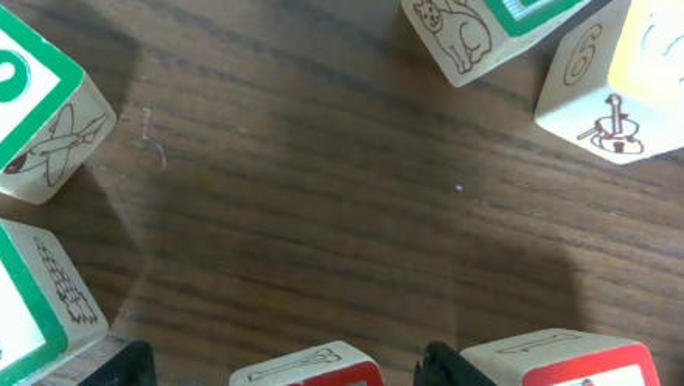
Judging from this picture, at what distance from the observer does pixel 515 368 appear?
10.9cm

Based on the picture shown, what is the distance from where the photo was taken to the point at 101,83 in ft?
0.413

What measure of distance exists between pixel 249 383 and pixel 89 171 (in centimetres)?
6.6

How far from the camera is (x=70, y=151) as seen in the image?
111 millimetres

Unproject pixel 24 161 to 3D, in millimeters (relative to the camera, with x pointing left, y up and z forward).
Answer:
(64, 6, 95)

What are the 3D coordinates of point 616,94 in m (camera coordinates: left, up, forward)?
(-0.062, 0.023, 0.122)

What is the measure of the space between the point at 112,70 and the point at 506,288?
0.119 metres

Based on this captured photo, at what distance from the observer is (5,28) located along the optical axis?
3.70 inches

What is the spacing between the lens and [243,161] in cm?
13.0

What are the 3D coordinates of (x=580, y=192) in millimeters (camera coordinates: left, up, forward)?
(-66, 0, 149)

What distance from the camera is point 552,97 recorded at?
14.4 cm

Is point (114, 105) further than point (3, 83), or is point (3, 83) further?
point (114, 105)

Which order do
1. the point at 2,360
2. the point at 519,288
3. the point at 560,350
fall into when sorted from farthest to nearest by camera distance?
the point at 519,288 > the point at 560,350 > the point at 2,360

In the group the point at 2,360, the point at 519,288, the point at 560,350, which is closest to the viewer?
the point at 2,360

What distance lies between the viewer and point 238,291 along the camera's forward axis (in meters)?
0.125

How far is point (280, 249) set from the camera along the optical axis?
129 mm

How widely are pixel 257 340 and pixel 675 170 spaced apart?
12.9cm

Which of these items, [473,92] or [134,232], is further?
[473,92]

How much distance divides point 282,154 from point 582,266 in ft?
0.287

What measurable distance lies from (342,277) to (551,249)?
5.8 centimetres

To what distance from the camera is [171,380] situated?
0.386ft

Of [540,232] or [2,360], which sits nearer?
[2,360]

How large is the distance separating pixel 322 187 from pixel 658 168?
0.323ft
